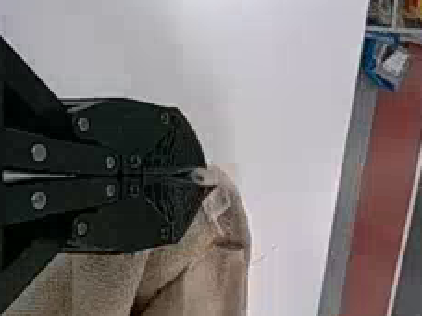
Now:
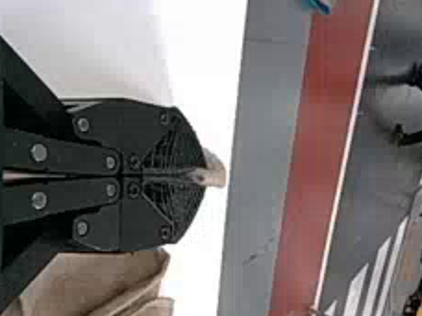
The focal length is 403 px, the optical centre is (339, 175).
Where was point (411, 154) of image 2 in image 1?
out of view
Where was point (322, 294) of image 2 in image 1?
out of view
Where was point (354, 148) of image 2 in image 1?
[414, 223]
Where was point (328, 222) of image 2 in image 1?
[387, 302]
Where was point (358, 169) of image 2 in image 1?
[418, 244]
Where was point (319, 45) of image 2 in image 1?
[382, 120]
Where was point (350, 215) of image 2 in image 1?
[409, 293]
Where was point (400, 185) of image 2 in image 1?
out of view
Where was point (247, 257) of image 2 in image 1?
out of view
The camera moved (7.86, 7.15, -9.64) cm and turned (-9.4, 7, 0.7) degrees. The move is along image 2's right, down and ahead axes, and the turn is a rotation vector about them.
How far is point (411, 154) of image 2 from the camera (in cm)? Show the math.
Same point in image 1: out of view, so can't triangulate
Estimated depth ≈ 560.2 cm
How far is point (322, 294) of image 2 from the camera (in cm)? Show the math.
Same point in image 1: out of view, so can't triangulate
Estimated depth ≈ 388.9 cm
